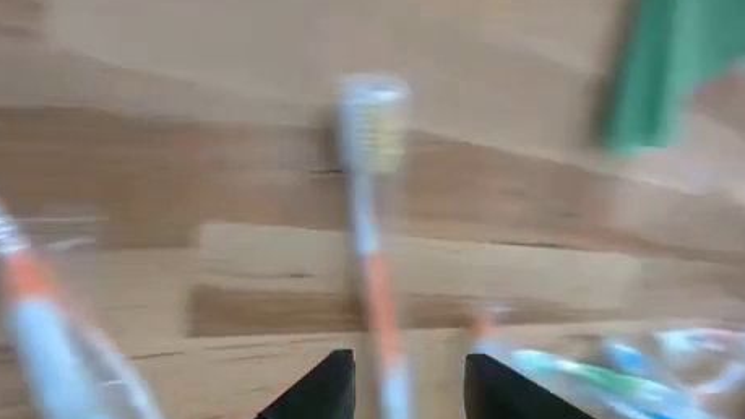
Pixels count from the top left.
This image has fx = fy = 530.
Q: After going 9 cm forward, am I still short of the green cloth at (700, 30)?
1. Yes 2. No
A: 1
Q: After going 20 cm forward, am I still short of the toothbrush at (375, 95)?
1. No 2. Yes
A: 1
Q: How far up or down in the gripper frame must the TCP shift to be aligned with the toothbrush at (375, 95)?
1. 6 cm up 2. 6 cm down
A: 1
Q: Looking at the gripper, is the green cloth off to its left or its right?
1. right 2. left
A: 1
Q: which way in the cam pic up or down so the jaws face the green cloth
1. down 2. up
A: 2
